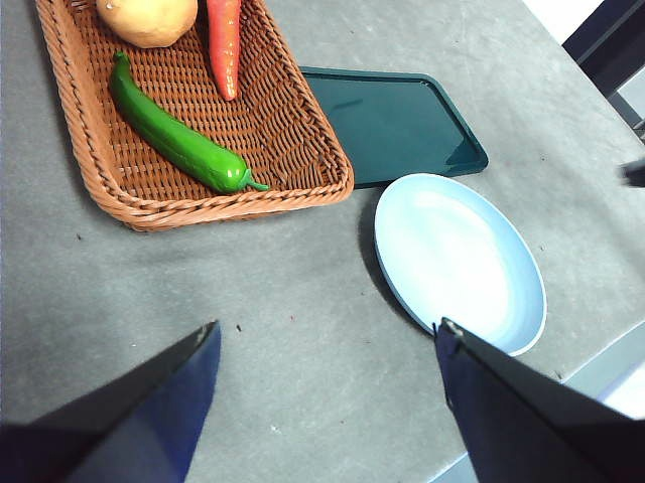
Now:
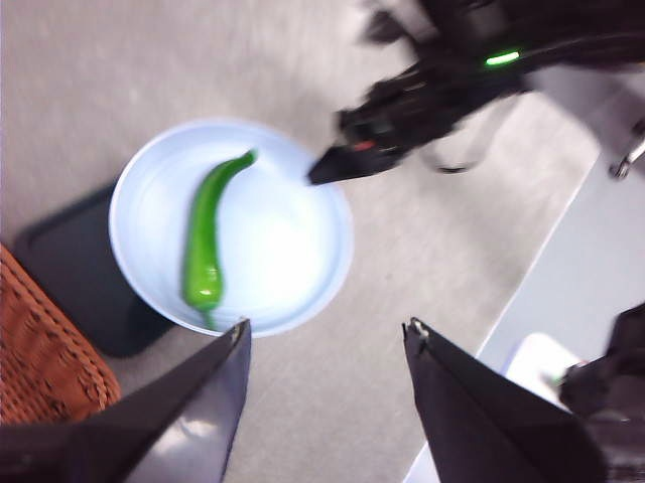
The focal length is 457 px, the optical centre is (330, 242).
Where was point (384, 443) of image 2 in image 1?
hidden
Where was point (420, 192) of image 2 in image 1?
[578, 202]
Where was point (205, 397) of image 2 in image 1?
on the gripper
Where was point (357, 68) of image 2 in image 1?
[540, 93]
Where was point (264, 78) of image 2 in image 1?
[467, 63]
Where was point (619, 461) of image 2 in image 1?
on the gripper
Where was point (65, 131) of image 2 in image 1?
[317, 22]
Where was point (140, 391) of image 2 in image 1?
on the gripper
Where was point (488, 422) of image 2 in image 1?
on the gripper
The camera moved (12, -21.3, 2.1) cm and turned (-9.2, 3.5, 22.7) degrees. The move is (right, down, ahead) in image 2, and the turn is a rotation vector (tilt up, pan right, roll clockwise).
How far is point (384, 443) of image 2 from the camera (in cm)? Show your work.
Same point in image 1: hidden, so can't triangulate
Depth by eye ≈ 43.1 cm
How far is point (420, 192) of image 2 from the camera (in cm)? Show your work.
Same point in image 1: (578, 202)
Lens distortion: small
Corrected for the turn = (578, 202) rotated by (9.2, -3.5, -22.7) degrees = (504, 41)
Parallax in y = 41 - 192 = -151 px
Pixels from centre = 41 - 242 = -201 px
Depth = (focal length · move down - pixels from centre · move ahead) / parallax = (457 · (-21.3) - (-201) · 2.1) / (-151) = (-9734.1 - (-422.1)) / (-151) = -9312 / (-151) = 61.7 cm
